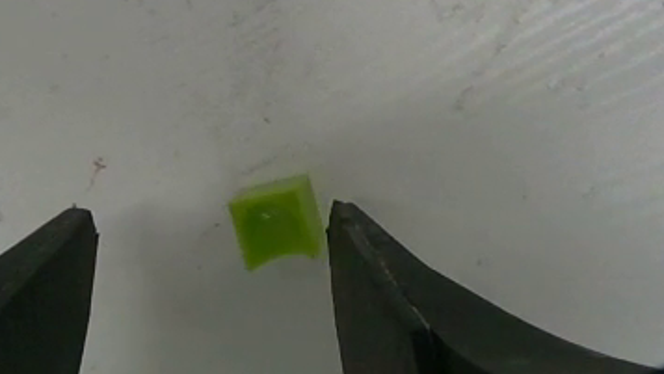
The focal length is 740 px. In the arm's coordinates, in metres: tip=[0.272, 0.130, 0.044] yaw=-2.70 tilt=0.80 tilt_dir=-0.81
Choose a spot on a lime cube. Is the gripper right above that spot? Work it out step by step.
Lime cube: pixel (278, 222)
Spot straight below the gripper: (240, 199)
Offset right in the picture ≈ 0.009 m
Offset up in the picture ≈ -0.004 m
Picture right, in the arm's axes = (cos(yaw), sin(yaw)) = (cos(-2.70), sin(-2.70)) = (-0.904, -0.427)
Picture up, in the arm's axes = (-sin(yaw), cos(yaw)) = (0.427, -0.904)
Move = offset right · picture right + offset up · picture up = 0.009 · (-0.904, -0.427) + (-0.004) · (0.427, -0.904) = (-0.010, 0.000) m
New position = tip + move = (0.272, 0.130) + (-0.010, 0.000) = (0.262, 0.130) m
Distance to move = √((-0.010)² + 0.000²) = 0.010 m
Lined up (within 0.02 m)? 0.010 < 0.02, so yes
